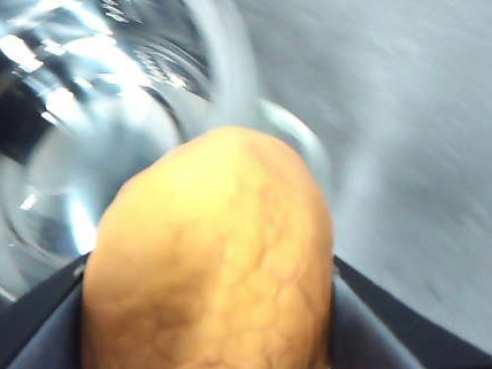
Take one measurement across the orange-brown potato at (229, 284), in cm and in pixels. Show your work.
True span: about 4.8 cm
Edges: (84, 284), (330, 284)
Span in pixels = 330 - 84 = 246 px
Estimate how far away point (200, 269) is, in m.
0.09
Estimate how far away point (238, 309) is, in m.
0.09
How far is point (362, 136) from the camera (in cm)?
35.6
